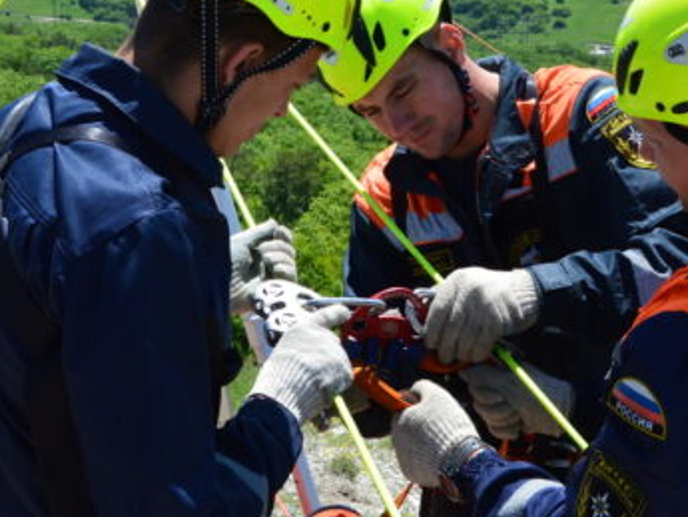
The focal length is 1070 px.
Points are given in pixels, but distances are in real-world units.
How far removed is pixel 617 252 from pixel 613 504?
5.17 ft

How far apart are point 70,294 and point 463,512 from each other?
2730 millimetres

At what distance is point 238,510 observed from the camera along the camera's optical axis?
2479mm

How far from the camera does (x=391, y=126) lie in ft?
15.6

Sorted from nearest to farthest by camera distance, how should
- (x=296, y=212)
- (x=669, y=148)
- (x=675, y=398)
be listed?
(x=675, y=398), (x=669, y=148), (x=296, y=212)

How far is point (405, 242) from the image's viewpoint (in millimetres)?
4681

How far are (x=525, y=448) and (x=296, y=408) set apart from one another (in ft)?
7.05

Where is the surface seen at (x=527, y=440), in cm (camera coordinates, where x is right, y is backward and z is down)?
(83, -489, 82)

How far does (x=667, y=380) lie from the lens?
2.56 metres

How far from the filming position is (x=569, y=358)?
14.9 feet

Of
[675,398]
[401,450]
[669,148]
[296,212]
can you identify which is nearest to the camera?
[675,398]

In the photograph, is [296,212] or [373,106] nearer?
[373,106]

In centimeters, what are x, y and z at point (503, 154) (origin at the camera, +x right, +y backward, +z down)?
(69, -457, -45)

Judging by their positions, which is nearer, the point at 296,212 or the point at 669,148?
the point at 669,148

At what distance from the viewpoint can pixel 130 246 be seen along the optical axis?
2.27 meters

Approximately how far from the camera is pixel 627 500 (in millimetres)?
2709

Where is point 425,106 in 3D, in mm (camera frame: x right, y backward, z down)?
(368, -4771, -681)

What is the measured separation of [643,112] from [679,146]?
0.46 feet

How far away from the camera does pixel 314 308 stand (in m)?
3.98

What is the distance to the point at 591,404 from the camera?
451 cm

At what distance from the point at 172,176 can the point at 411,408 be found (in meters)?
1.50

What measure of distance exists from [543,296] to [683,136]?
4.07 ft

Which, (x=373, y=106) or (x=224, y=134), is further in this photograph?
(x=373, y=106)
